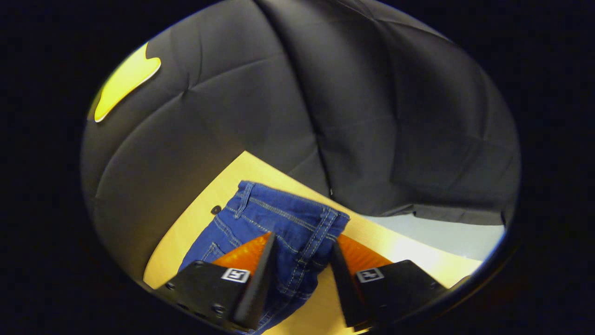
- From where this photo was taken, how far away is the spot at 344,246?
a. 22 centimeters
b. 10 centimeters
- b. 10 centimeters
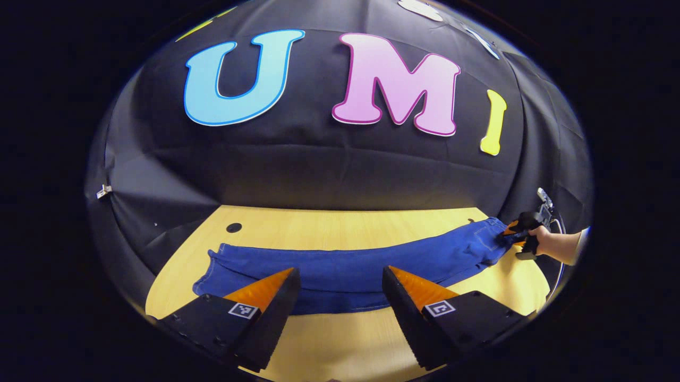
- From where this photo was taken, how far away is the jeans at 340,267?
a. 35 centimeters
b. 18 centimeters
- a. 35 centimeters
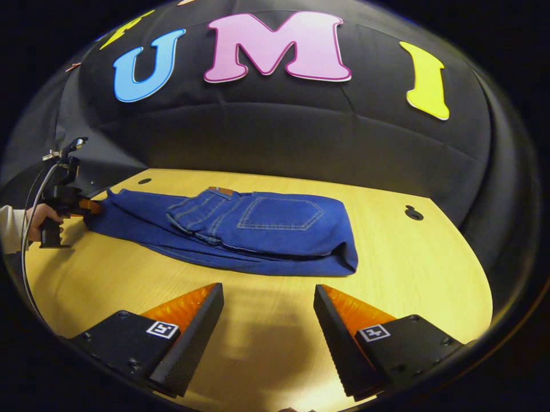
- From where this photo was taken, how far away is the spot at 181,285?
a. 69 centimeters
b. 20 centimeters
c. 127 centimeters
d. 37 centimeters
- b. 20 centimeters
